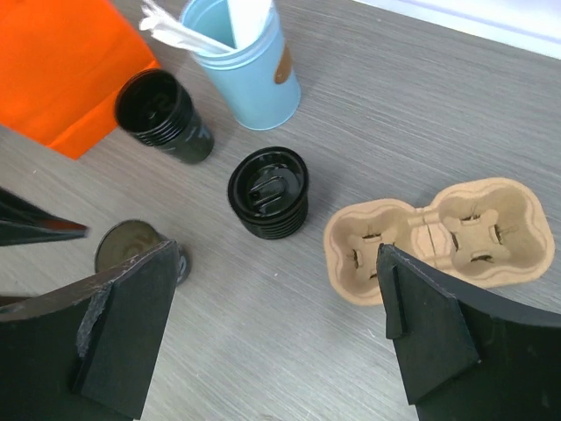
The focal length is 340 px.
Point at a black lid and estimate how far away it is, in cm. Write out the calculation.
Position in the image: (267, 186)
Edges: (230, 204), (305, 167)
Apparent size = √((305 − 230)² + (204 − 167)²) = 84 px
Physical size ≈ 9.2 cm
Distance from the camera = focal length × physical size / apparent size = 340 × 9.2 / 84 = 37.2 cm
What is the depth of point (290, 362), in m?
0.403
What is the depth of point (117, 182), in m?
0.532
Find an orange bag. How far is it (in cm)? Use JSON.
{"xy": [71, 52], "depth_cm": 42.5}
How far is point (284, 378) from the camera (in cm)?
40.0
